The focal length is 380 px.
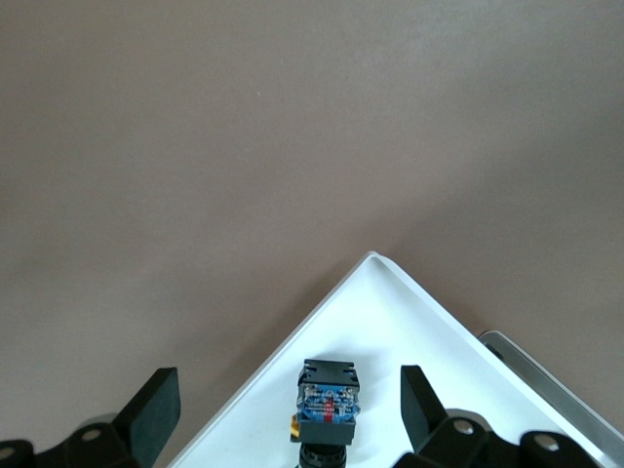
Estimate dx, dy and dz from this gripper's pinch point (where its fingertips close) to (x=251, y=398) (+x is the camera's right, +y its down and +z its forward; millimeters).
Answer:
(-30, 45, 78)

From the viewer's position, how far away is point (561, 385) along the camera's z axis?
1.064 ft

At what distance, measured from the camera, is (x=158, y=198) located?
0.300m

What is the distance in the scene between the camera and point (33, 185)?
29.9 centimetres

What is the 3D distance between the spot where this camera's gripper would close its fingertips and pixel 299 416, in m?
0.072

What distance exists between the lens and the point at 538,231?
0.305 metres

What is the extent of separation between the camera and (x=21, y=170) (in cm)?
29.7

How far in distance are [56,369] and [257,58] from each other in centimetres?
31.4

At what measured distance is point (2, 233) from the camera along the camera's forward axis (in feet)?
1.005

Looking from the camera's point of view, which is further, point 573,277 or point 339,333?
point 573,277

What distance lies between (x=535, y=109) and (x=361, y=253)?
0.174 m

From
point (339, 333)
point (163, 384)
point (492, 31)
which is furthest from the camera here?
point (492, 31)

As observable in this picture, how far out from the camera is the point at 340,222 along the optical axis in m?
0.303

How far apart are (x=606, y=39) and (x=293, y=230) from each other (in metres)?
0.274

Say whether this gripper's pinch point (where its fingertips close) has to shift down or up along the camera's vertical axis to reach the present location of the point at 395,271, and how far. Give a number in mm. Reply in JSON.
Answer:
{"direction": "up", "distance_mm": 39}

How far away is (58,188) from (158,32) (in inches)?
5.74

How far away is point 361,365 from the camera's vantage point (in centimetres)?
24.0

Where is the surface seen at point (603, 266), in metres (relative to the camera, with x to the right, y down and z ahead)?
(0.240, 0.026, 0.310)

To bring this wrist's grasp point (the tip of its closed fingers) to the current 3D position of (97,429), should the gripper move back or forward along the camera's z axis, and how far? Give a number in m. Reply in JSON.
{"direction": "back", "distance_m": 0.059}

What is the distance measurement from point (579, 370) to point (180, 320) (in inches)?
13.74

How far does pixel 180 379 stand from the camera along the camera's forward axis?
0.328 metres

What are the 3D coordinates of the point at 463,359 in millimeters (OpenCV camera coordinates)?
(92, 76, 231)

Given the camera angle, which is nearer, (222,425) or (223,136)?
(222,425)

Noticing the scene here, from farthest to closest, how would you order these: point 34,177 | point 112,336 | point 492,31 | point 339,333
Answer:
point 112,336 > point 34,177 > point 492,31 > point 339,333

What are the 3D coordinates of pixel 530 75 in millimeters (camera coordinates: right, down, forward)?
(164, -121, 283)

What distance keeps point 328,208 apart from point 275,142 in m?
0.065
